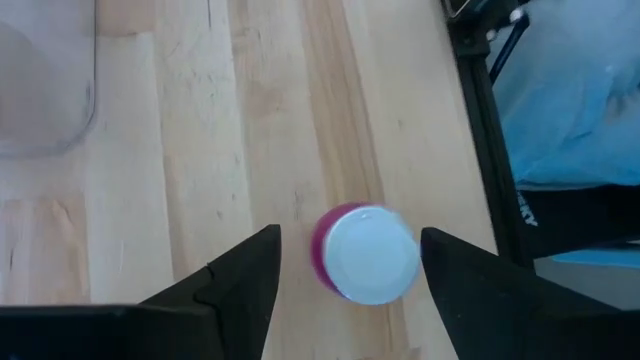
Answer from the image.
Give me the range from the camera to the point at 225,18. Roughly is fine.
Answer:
20 centimeters.
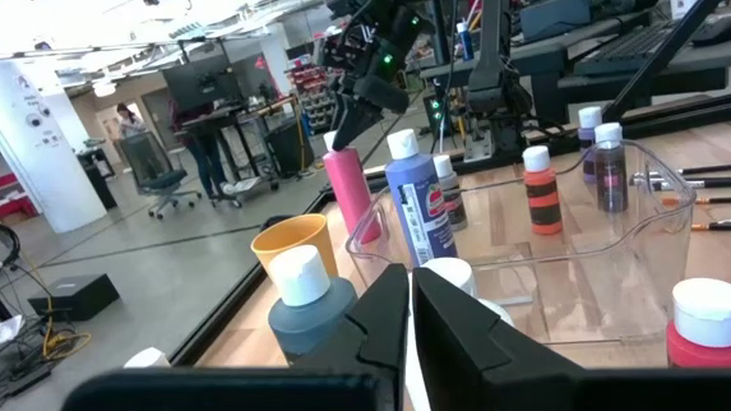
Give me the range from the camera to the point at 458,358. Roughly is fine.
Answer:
7 centimeters.
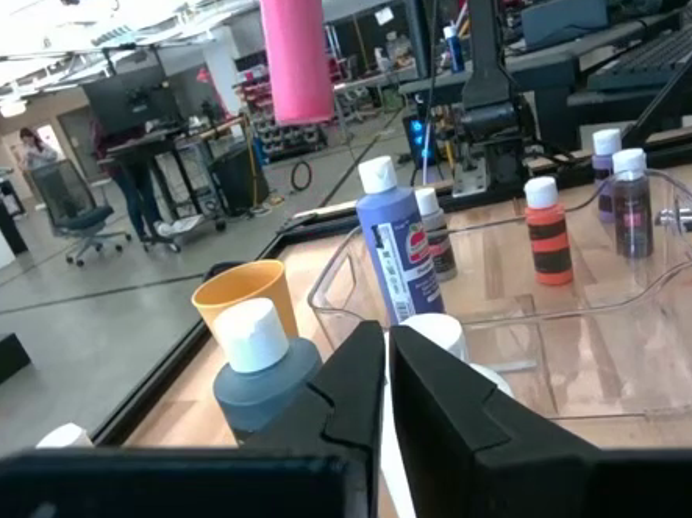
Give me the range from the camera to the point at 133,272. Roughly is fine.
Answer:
305 centimeters.
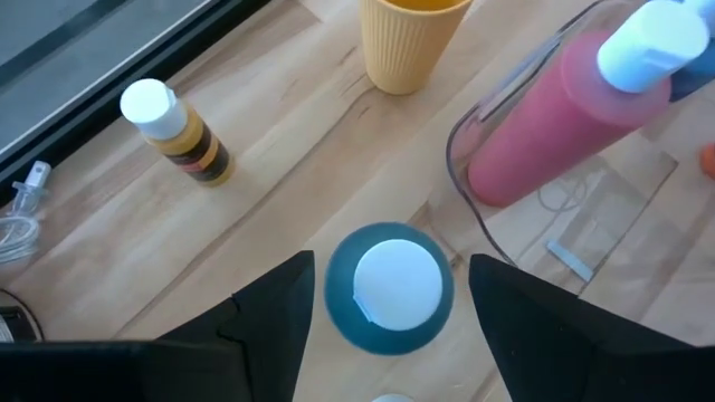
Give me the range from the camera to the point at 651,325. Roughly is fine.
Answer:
27 centimeters.
